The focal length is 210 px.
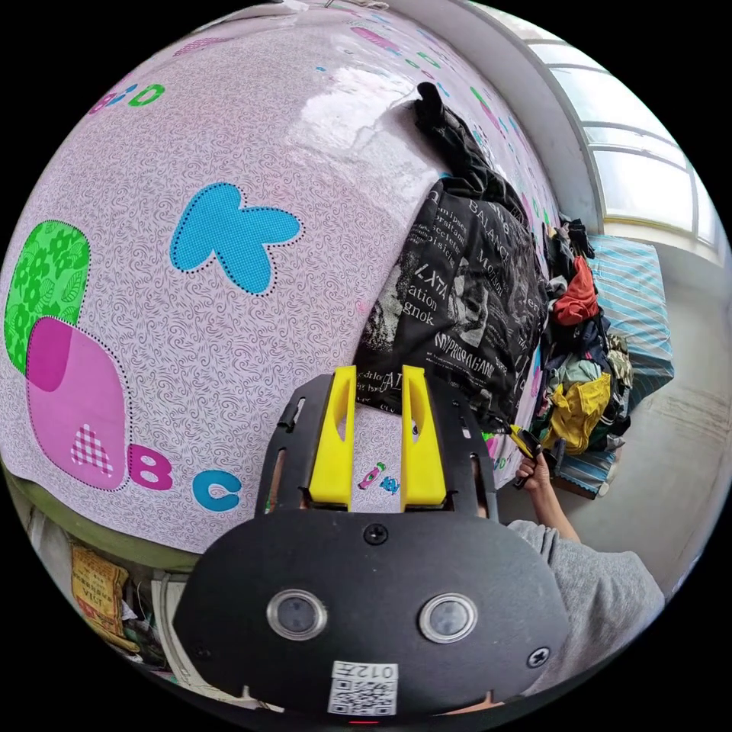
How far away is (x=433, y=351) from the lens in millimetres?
221

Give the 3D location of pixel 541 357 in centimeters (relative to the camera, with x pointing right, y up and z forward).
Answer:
(61.5, 5.2, 61.6)

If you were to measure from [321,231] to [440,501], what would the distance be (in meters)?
0.17

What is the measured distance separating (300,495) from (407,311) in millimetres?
165

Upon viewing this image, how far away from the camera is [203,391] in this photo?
0.357ft

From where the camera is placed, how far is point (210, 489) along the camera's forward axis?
4.48 inches

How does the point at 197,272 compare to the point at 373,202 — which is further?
the point at 373,202

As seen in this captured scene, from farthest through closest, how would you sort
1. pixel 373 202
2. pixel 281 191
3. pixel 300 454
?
pixel 373 202 > pixel 281 191 > pixel 300 454

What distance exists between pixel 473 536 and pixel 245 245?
0.17 metres

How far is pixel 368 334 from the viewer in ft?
0.56

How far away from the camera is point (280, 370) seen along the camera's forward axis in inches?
5.44

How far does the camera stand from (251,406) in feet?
0.42

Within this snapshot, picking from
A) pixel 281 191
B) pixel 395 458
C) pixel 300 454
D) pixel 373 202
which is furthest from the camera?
pixel 395 458

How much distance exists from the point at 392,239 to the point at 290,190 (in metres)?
0.10

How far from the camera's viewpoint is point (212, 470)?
115 millimetres

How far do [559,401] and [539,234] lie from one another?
25.84 inches

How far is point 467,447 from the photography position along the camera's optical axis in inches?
2.98

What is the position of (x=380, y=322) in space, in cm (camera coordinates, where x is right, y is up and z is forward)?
(1.0, 4.0, 17.1)

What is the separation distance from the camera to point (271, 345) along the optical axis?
132 mm

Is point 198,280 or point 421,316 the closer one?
point 198,280

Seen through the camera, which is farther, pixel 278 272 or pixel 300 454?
pixel 278 272

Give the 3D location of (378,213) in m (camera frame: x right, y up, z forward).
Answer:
(0.009, 0.139, 0.157)

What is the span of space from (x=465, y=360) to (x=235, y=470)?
0.27 m
